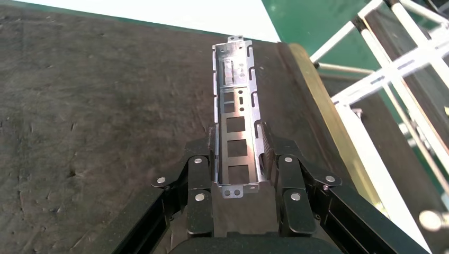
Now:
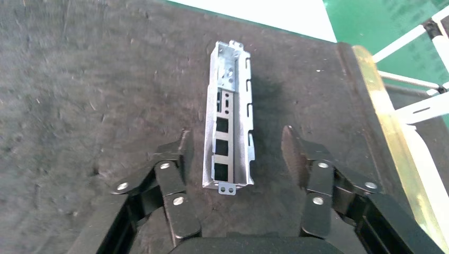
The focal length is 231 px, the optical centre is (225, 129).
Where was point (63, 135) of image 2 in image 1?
[37, 145]
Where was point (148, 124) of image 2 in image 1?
[115, 127]
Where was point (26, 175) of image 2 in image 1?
[7, 183]
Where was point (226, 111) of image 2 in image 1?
moved
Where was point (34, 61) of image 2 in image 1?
out of view
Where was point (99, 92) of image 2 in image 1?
[66, 105]
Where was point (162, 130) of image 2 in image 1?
[128, 132]
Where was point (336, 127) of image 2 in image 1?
[281, 114]
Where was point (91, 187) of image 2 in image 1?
[70, 186]
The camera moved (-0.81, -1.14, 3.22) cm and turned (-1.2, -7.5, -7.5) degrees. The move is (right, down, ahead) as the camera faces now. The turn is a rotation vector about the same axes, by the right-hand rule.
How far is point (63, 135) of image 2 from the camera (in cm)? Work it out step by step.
In image 1: (37, 145)
Lens distortion: small
Without the rotation = (37, 145) rotated by (1.2, 7.5, 7.5) degrees = (83, 118)
Parallax in x = 83 - 63 = 20 px
Pixels from centre = 83 - 225 = -142 px
Depth = (focal length · move right - pixels from centre · move ahead) / parallax = (231 · (-0.81) - (-142) · 3.22) / 20 = (-187.11 - (-457.24)) / 20 = 270.13 / 20 = 13.5 cm
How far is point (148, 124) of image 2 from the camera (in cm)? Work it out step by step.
In image 1: (115, 127)
Lens distortion: small
Without the rotation = (115, 127) rotated by (1.2, 7.5, 7.5) degrees = (151, 111)
Parallax in y = 111 - 124 = -13 px
Pixels from centre = 111 - 129 = -18 px
Depth = (focal length · move down - pixels from centre · move ahead) / parallax = (231 · (-1.14) - (-18) · 3.22) / (-13) = (-263.34 - (-57.96)) / (-13) = -205.38 / (-13) = 15.8 cm
